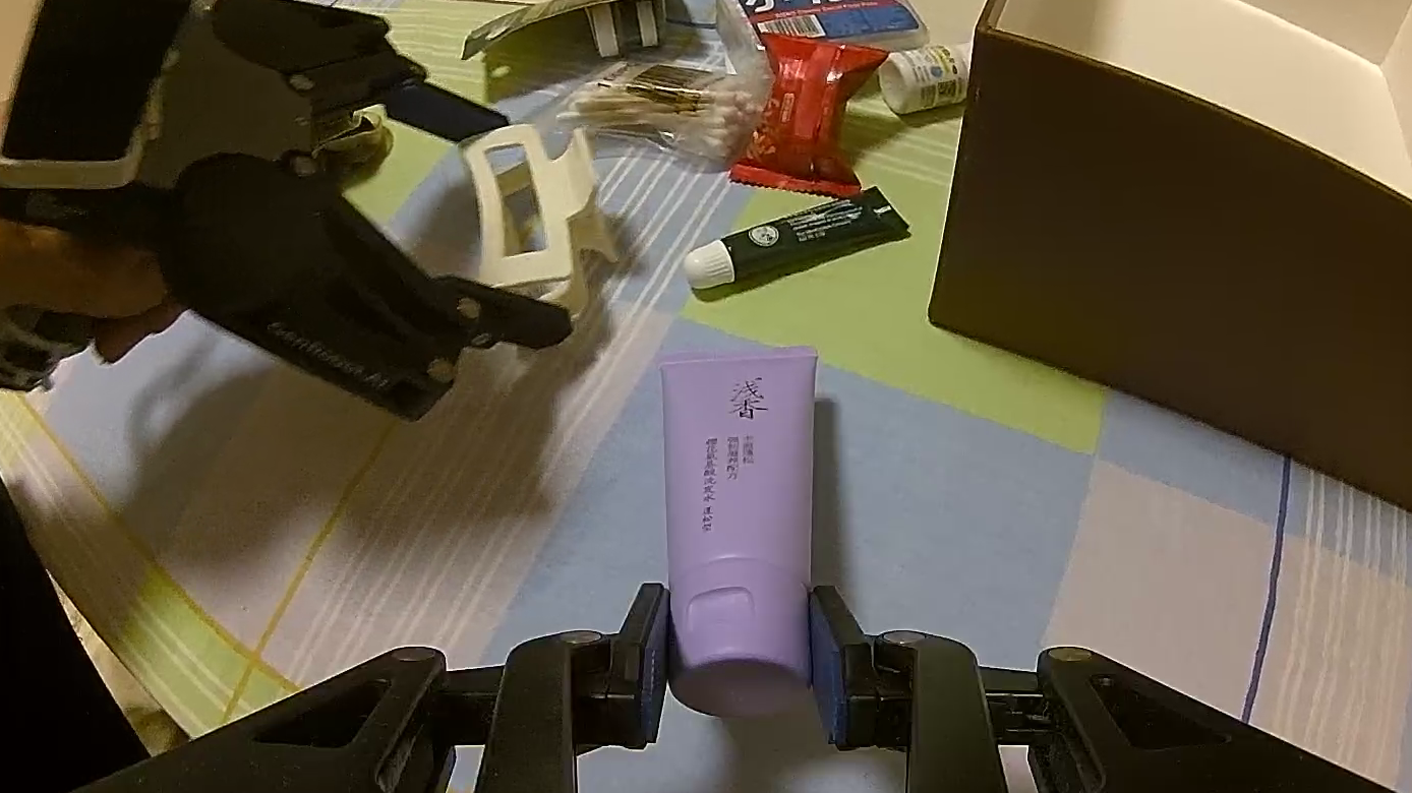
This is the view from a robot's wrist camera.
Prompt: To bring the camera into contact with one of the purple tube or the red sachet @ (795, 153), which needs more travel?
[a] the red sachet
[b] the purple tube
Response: a

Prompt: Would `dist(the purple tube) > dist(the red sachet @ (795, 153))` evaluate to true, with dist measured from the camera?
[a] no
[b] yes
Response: a

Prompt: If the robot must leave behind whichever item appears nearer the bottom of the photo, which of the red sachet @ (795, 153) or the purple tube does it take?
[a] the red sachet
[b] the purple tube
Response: a

